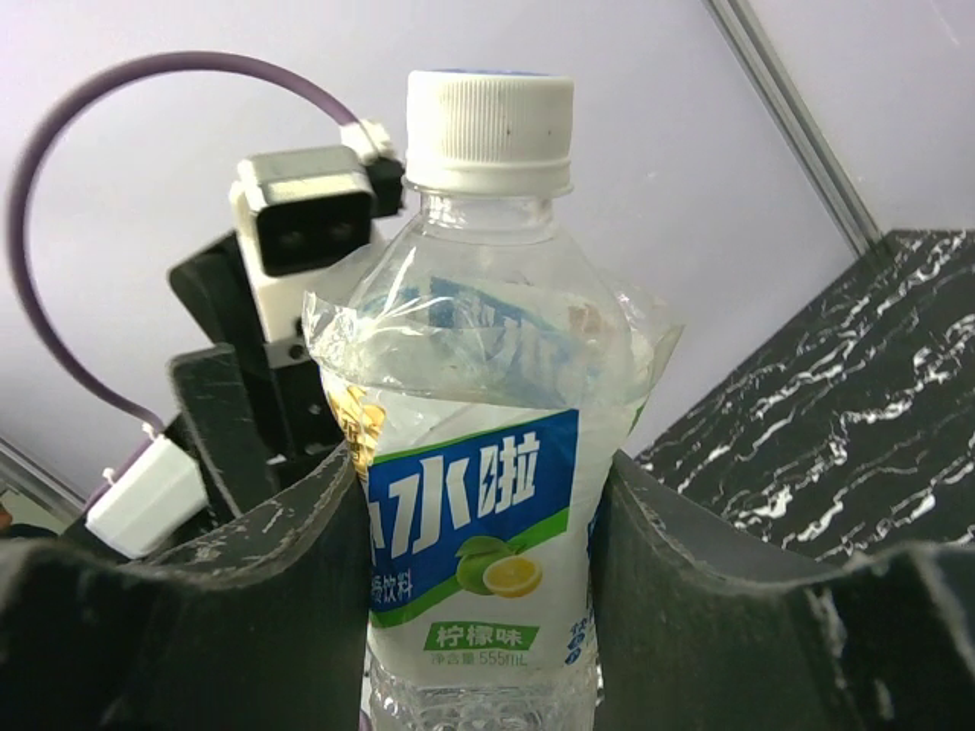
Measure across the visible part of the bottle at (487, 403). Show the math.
Real size ≈ 5.3 cm
Edges: (343, 428), (633, 378)
Apparent size = √((633 − 343)² + (428 − 378)²) = 294 px
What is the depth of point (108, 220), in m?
0.69
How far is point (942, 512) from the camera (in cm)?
48.5
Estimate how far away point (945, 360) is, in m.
0.59
